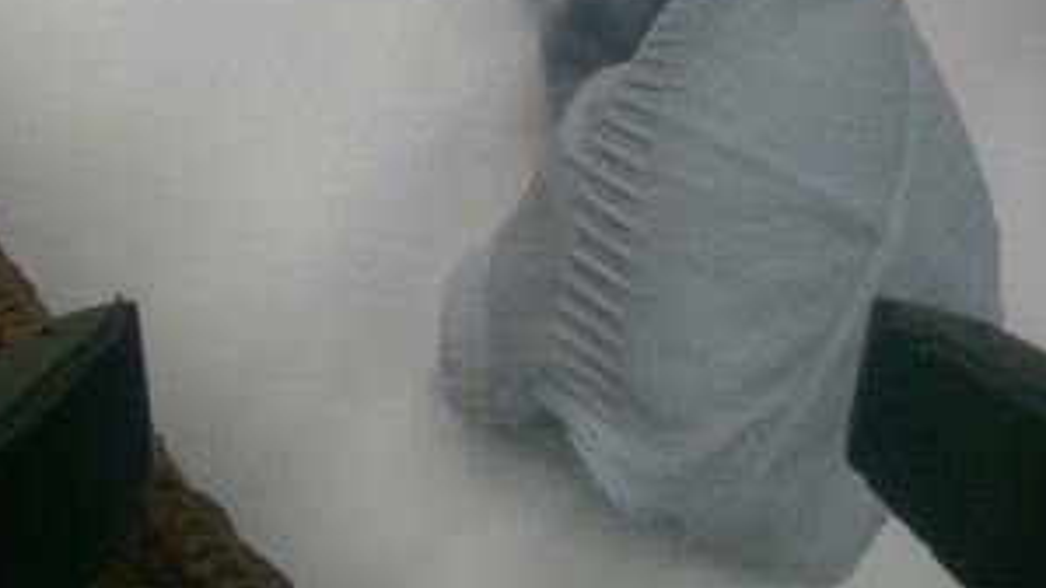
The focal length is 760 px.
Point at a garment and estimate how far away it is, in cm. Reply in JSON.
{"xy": [746, 211], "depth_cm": 16.4}
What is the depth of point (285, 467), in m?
0.226
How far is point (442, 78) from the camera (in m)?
0.287
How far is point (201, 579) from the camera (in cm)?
10.8
